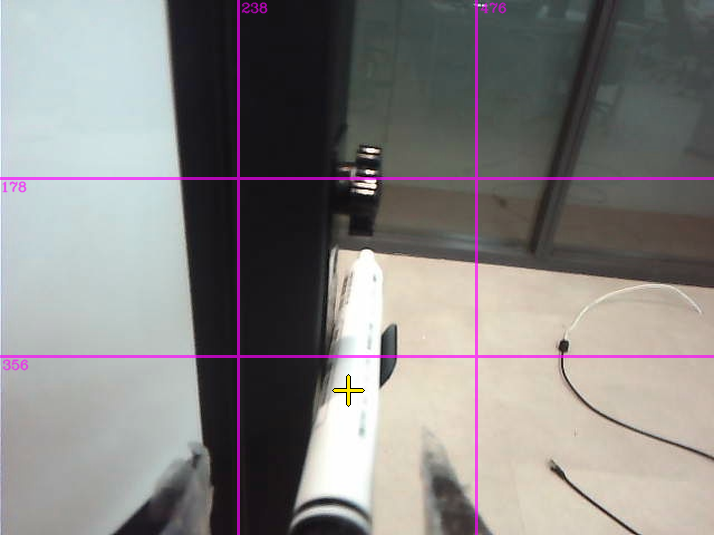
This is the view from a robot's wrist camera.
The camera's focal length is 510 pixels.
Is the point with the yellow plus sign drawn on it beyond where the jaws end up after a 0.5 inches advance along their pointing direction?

yes

